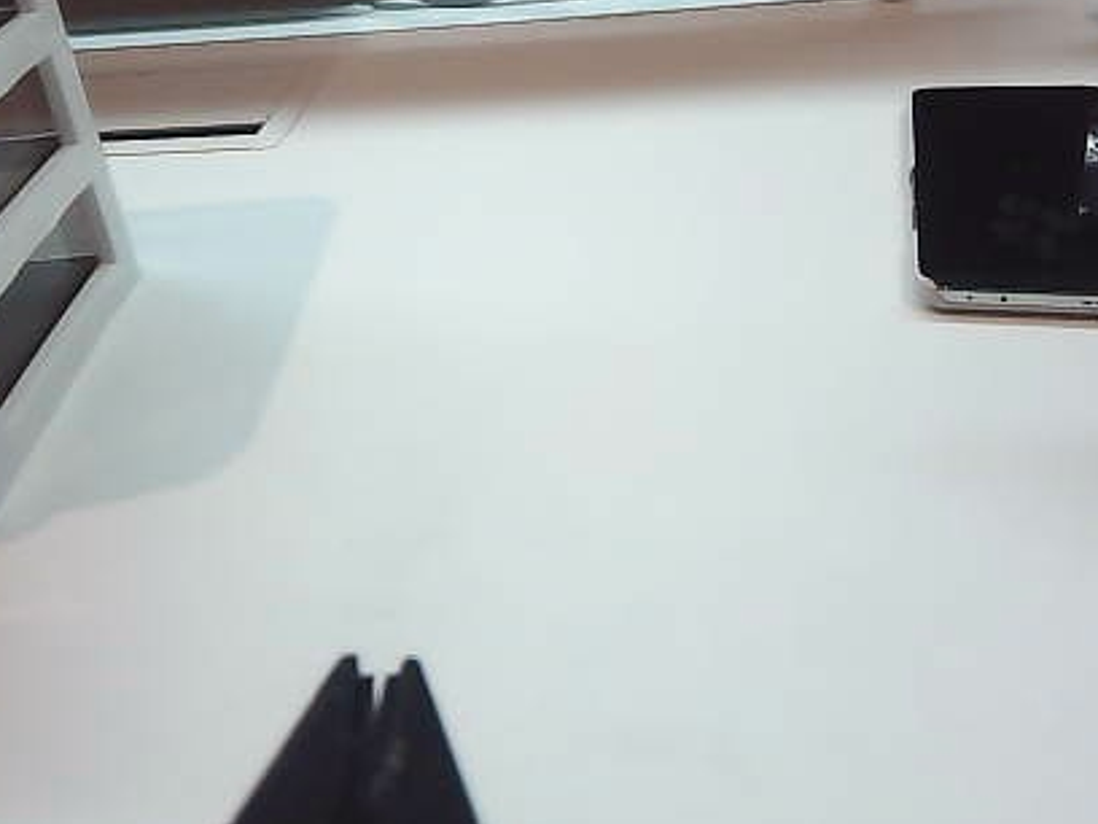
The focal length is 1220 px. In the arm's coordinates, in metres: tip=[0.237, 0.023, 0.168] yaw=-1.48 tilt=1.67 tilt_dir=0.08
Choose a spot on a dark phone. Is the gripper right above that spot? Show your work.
Dark phone: pixel (1034, 216)
Where the gripper would land: below the picture
Offset right in the picture ≈ 0.175 m
Offset up in the picture ≈ 0.312 m
Picture right, in the arm's axes = (cos(yaw), sin(yaw)) = (cos(-1.48), sin(-1.48)) = (0.091, -0.996)
Picture up, in the arm's axes = (-sin(yaw), cos(yaw)) = (0.996, 0.091)
Move = offset right × picture right + offset up × picture up = 0.175 × (0.091, -0.996) + 0.312 × (0.996, 0.091) = (0.327, -0.146) m
Target = tip + move = (0.237, 0.023) + (0.327, -0.146) = (0.564, -0.123) m
Distance to move = √(0.327² + (-0.146)²) = 0.358 m
Lined up (within 0.02 m)? 0.358 ≥ 0.02, so no
